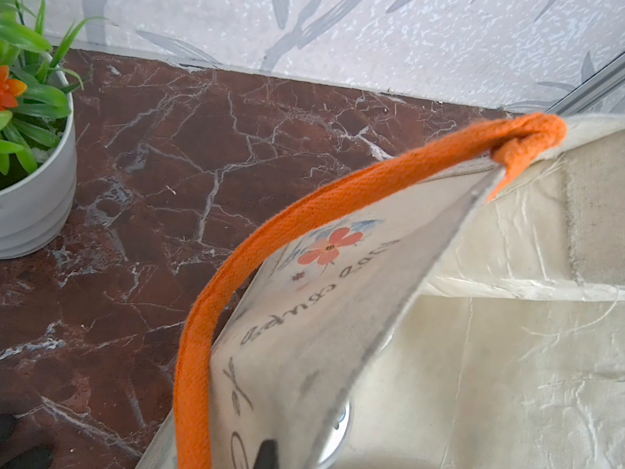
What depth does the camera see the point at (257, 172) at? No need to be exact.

40 cm.

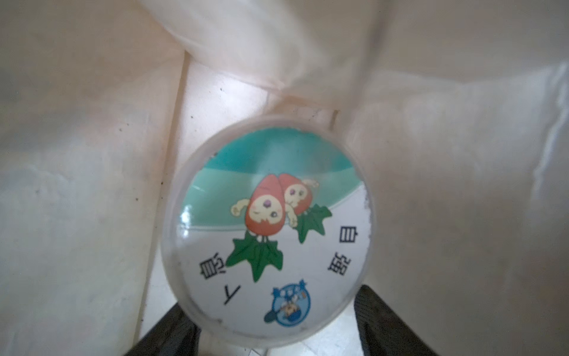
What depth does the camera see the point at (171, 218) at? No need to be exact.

7 cm.

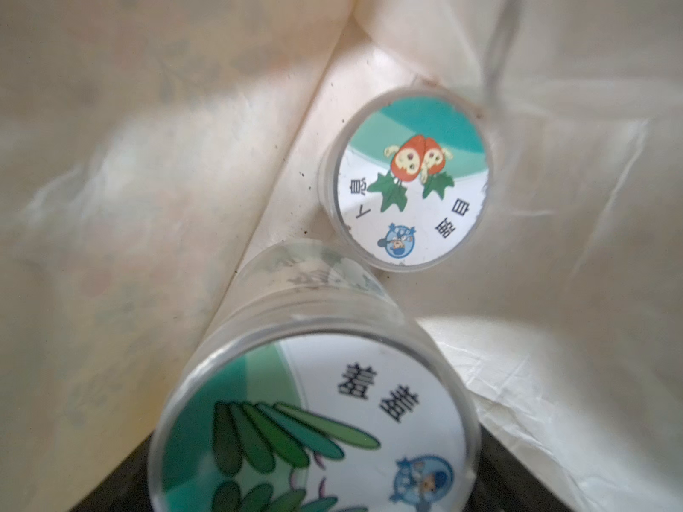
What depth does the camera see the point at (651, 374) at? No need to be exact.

16 cm.

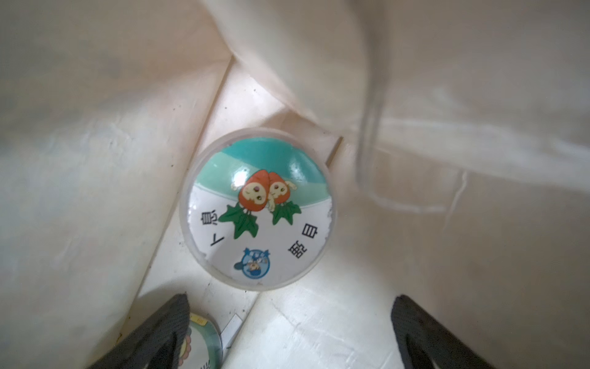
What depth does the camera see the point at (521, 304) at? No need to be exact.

12 cm.

